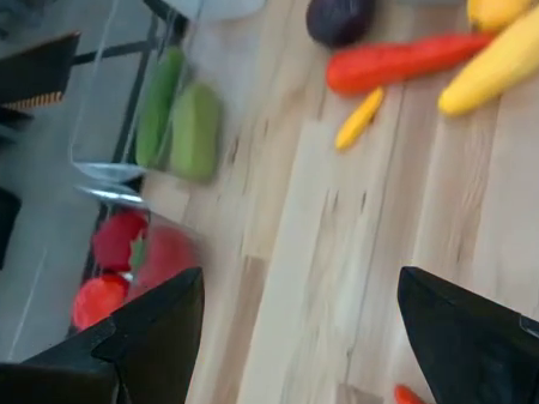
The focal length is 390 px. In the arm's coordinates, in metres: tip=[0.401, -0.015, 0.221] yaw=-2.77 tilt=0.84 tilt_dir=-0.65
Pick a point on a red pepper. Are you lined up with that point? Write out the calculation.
Red pepper: at (367, 66)
Going straight down, the gripper lands at: (429, 330)
Offset right in the picture ~ -0.017 m
Offset up in the picture ~ 0.224 m
Picture right, in the arm's axes = (cos(yaw), sin(yaw)) = (cos(-2.77), sin(-2.77)) = (-0.932, -0.363)
Picture up, in the arm's axes = (-sin(yaw), cos(yaw)) = (0.363, -0.932)
Move = offset right * picture right + offset up * picture up = -0.017 * (-0.932, -0.363) + 0.224 * (0.363, -0.932) = (0.097, -0.203) m
New position = tip + move = (0.401, -0.015) + (0.097, -0.203) = (0.498, -0.218) m
Length of the move = sqrt(0.097**2 + (-0.203)**2) = 0.225 m
Lined up (within 0.02 m)? 0.225 >= 0.02, so no
